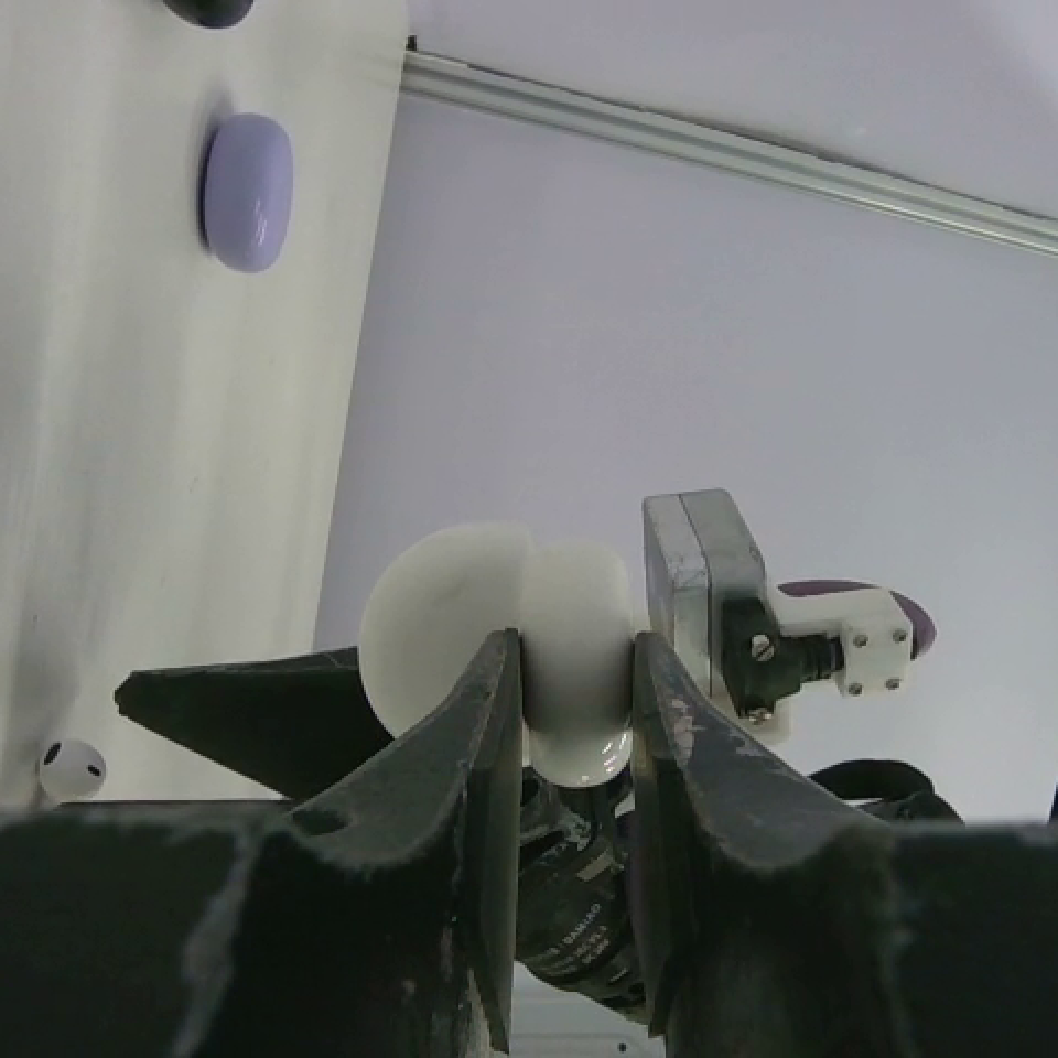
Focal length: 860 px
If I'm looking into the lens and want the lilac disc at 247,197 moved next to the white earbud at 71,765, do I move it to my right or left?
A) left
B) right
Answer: B) right
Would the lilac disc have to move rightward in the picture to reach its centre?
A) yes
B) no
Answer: A) yes
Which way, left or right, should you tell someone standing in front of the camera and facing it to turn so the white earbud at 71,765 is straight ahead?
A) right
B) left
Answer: A) right
